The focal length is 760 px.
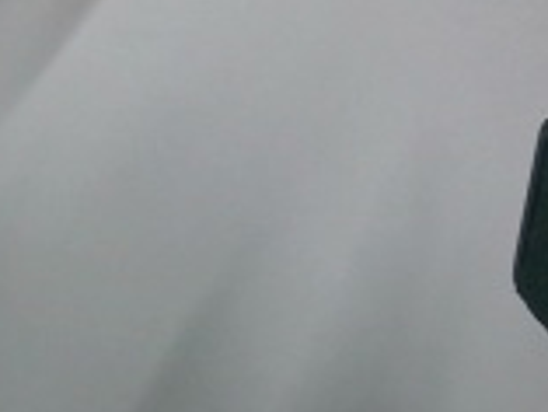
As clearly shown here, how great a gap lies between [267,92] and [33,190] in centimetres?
5.6

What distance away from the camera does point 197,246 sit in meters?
0.150

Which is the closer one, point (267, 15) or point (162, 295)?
point (162, 295)

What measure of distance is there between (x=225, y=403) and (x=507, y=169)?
0.077 m

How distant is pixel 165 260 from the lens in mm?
149

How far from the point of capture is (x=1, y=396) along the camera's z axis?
13.2 cm

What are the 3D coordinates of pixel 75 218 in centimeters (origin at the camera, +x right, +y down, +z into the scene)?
(-4.1, 0.3, 15.3)

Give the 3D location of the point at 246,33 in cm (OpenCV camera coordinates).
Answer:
(-0.7, -4.1, 18.1)

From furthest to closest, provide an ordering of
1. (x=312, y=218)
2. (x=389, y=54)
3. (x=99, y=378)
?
1. (x=389, y=54)
2. (x=312, y=218)
3. (x=99, y=378)

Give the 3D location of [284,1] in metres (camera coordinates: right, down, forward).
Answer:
(0.002, -0.050, 0.187)

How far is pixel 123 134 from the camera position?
6.46 inches

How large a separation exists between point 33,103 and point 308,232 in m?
0.069

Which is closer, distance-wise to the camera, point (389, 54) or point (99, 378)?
point (99, 378)

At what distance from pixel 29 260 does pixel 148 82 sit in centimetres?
5.1

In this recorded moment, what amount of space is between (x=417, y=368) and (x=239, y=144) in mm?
59

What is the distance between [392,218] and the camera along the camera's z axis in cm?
15.6

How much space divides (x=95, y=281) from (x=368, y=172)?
0.061 m

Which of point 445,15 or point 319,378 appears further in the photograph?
point 445,15

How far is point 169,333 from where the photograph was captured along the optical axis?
14.1cm

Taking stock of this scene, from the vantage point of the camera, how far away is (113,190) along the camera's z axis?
0.513 feet

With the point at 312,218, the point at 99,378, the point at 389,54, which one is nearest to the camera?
the point at 99,378

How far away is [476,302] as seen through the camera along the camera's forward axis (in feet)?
0.483

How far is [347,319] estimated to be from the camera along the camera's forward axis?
0.144 meters
